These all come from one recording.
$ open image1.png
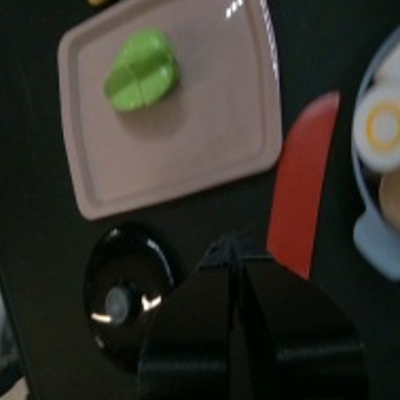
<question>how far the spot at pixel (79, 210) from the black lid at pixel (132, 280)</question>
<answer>distance from the spot at pixel (79, 210) to the black lid at pixel (132, 280) is roughly 0.092m</answer>
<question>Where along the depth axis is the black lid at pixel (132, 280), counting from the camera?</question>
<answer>The black lid at pixel (132, 280) has a depth from the camera of 0.326m.</answer>
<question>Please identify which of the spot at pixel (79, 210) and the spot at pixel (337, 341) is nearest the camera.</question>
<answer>The nearer to the camera, of the spot at pixel (79, 210) and the spot at pixel (337, 341), is the spot at pixel (337, 341).</answer>
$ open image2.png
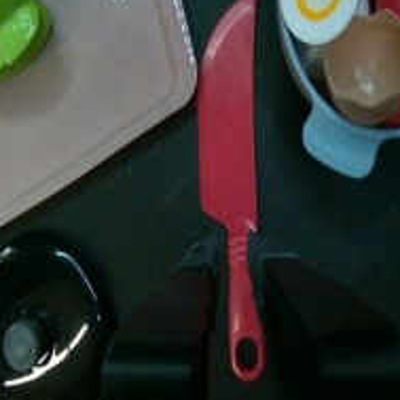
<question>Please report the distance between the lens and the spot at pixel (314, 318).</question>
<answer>From where the picture was taken, the spot at pixel (314, 318) is about 0.078m away.</answer>
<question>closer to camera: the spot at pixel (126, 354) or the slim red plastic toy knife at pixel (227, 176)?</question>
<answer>Out of the spot at pixel (126, 354) and the slim red plastic toy knife at pixel (227, 176), closest to the camera is the spot at pixel (126, 354).</answer>
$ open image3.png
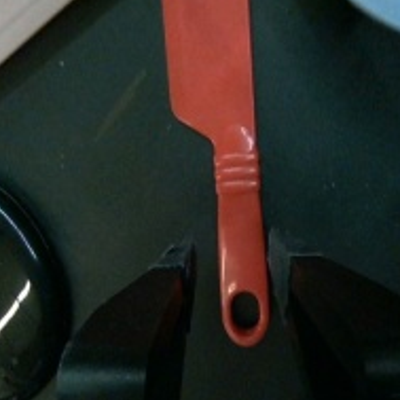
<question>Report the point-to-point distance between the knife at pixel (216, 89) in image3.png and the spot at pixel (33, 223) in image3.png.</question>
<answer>The distance from the knife at pixel (216, 89) in image3.png to the spot at pixel (33, 223) in image3.png is 0.111m.</answer>
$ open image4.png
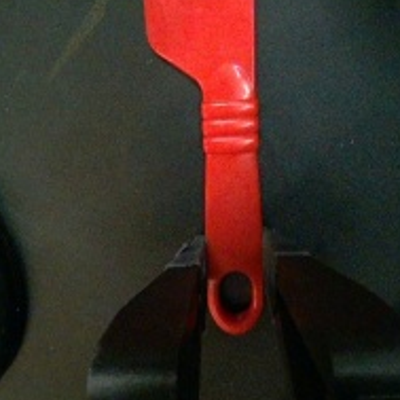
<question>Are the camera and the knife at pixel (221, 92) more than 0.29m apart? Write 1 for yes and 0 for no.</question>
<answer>0</answer>
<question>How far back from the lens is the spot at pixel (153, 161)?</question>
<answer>The distance from the camera to the spot at pixel (153, 161) comes out to 0.138m.</answer>
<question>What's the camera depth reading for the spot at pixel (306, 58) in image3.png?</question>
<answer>The z-distance from the camera to the spot at pixel (306, 58) in image3.png is 0.156m.</answer>
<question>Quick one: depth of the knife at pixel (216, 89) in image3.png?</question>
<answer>As far as I can tell, the knife at pixel (216, 89) in image3.png is 0.161m from the camera.</answer>
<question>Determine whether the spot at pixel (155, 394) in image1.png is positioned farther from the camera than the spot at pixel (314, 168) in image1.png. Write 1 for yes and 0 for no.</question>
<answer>0</answer>
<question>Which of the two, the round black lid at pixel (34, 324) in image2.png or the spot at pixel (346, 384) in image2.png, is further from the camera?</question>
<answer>For the round black lid at pixel (34, 324) in image2.png versus the spot at pixel (346, 384) in image2.png, the deeper object is the round black lid at pixel (34, 324) in image2.png.</answer>
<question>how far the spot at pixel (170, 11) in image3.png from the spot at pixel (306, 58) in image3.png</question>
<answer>The direct distance between the spot at pixel (170, 11) in image3.png and the spot at pixel (306, 58) in image3.png works out to 0.066m.</answer>
